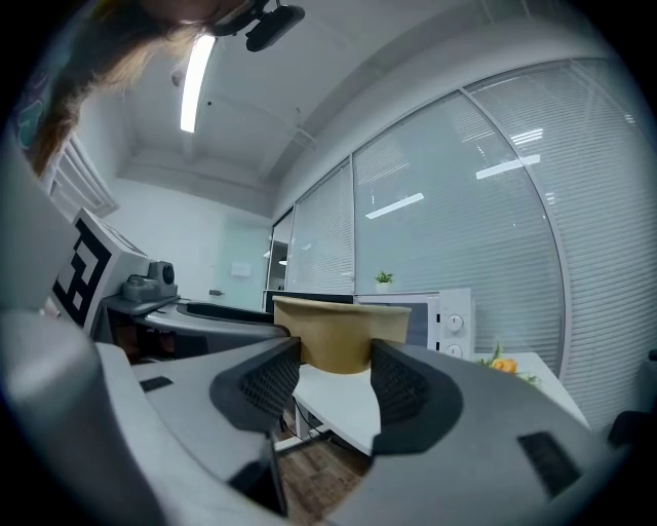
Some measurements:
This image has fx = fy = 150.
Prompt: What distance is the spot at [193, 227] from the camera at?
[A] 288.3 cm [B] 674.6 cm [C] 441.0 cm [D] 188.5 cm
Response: D

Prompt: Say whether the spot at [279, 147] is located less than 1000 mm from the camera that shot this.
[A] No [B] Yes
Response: A

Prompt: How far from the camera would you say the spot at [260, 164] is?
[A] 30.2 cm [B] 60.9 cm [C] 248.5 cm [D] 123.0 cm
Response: C

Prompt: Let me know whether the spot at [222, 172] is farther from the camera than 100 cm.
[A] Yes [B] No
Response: A

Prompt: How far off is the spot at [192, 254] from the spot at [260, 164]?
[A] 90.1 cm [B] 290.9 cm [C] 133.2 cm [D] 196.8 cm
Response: D

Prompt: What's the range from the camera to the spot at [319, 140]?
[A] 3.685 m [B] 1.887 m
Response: B

